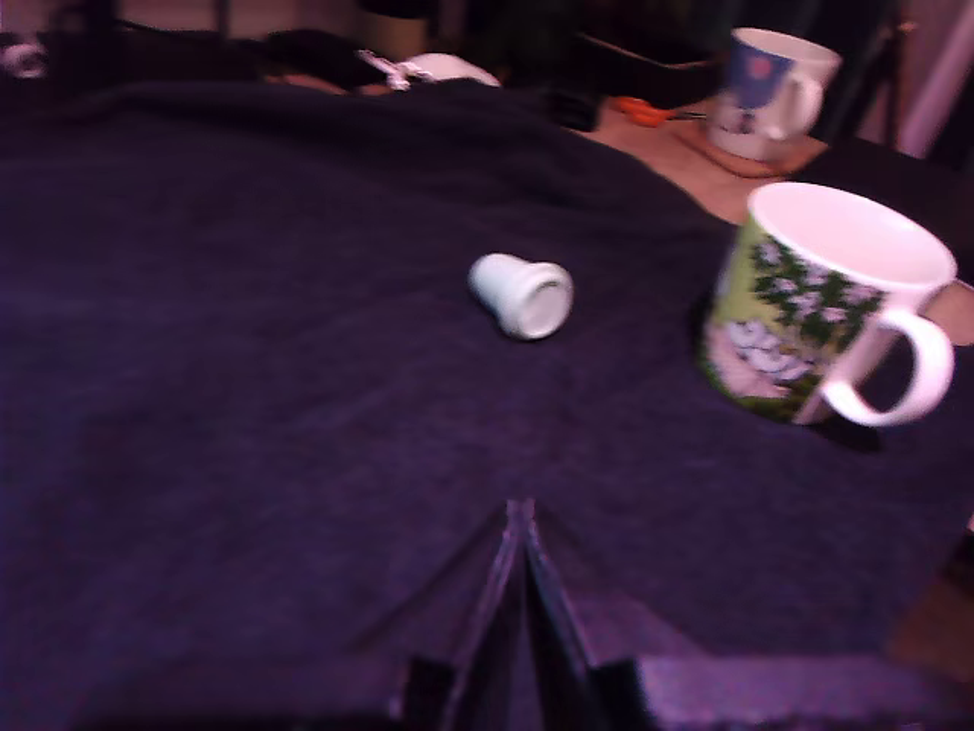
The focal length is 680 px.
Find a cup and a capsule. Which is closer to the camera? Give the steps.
Cup: at (816, 306), depth ≈ 26.7 cm
Capsule: at (522, 294), depth ≈ 30.0 cm
Depths: 26.7 < 30.0
Answer: cup
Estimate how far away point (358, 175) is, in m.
0.399
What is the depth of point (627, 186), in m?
0.435
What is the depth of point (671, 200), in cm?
44.0
